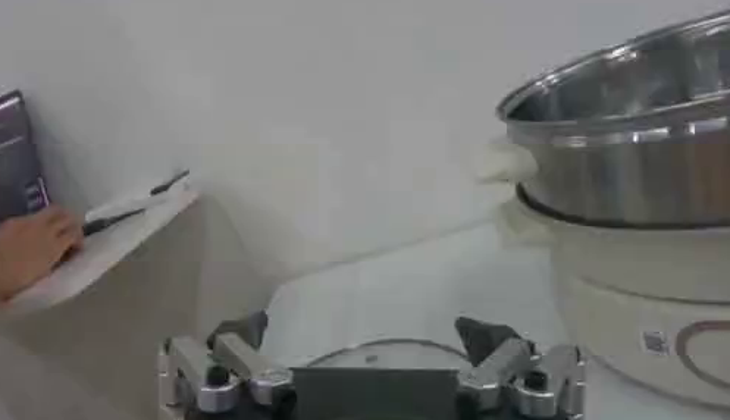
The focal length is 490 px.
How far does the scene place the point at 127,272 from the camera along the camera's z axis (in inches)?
34.42

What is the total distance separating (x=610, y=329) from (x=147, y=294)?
785 millimetres

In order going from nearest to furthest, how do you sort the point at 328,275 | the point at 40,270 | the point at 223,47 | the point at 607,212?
the point at 607,212, the point at 40,270, the point at 223,47, the point at 328,275

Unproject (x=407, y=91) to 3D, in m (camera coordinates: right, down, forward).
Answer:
(0.061, -0.172, 0.708)

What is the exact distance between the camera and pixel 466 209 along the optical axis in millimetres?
762

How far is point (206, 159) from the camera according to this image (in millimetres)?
781

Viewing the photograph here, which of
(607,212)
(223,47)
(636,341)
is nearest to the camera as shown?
(607,212)

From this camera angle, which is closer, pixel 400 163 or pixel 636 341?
pixel 636 341

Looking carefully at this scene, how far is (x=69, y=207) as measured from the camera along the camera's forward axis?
83.7 centimetres

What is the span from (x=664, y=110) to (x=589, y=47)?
0.453 m

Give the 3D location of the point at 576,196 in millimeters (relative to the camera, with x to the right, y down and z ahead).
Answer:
(141, -10, 332)

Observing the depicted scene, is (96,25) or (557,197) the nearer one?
(557,197)

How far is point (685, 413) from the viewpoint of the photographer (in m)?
0.354

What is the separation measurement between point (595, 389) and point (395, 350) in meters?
0.206

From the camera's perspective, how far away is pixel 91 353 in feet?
3.095

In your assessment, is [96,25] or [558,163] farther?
[96,25]

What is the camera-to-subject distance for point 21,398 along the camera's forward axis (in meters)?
1.018

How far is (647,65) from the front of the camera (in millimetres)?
479

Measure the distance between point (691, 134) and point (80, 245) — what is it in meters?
0.658

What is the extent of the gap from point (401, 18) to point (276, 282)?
0.480 metres

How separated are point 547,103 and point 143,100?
1.988ft

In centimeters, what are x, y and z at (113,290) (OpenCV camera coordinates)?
(-47.4, 15.1, 88.9)

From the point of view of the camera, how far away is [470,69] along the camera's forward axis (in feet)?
2.256
